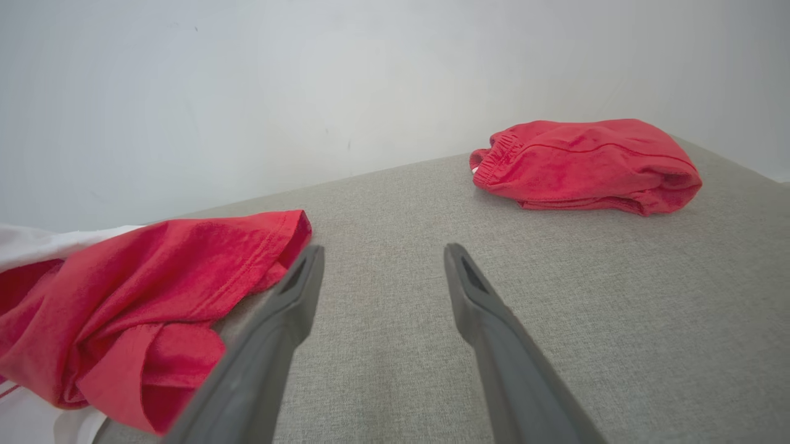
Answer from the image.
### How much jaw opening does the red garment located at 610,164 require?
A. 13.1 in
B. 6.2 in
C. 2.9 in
C

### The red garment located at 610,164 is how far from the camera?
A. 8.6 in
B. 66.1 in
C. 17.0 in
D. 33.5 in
A

